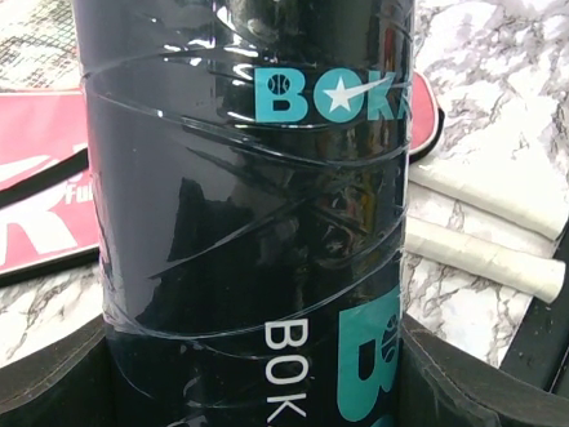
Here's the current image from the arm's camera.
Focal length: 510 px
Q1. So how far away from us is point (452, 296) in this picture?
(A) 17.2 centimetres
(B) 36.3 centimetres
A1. B

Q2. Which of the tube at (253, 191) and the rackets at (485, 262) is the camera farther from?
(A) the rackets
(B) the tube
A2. A

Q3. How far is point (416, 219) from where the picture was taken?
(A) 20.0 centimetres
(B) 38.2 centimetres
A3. B

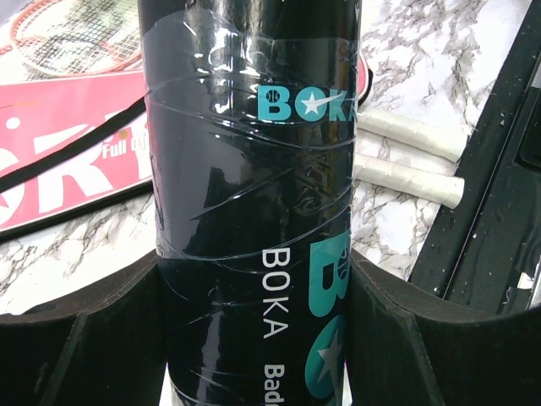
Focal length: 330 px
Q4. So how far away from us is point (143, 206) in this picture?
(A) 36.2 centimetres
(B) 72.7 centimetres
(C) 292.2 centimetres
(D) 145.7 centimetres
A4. A

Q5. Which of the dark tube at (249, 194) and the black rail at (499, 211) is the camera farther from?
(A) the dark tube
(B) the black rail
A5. B

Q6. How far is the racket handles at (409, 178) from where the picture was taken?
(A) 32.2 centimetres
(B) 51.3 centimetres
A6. A

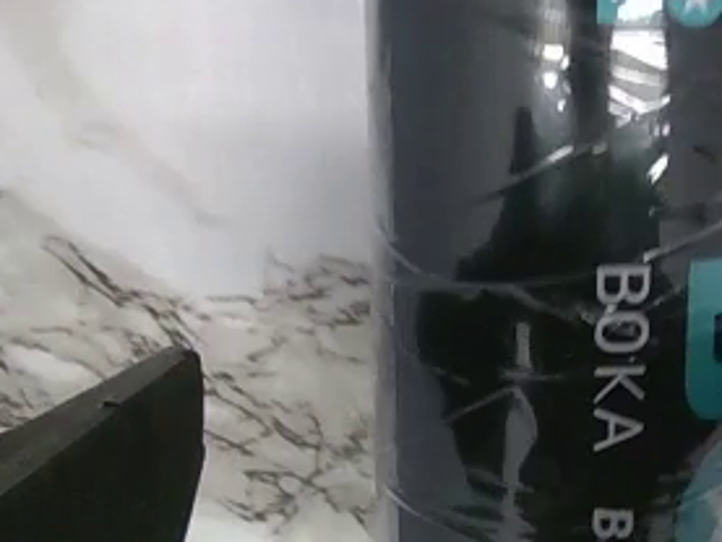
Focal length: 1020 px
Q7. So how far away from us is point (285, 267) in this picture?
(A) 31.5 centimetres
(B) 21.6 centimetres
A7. B

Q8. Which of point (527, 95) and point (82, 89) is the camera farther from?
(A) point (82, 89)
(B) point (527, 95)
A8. A

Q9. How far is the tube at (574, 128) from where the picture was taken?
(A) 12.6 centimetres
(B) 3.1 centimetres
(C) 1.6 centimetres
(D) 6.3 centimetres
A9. A

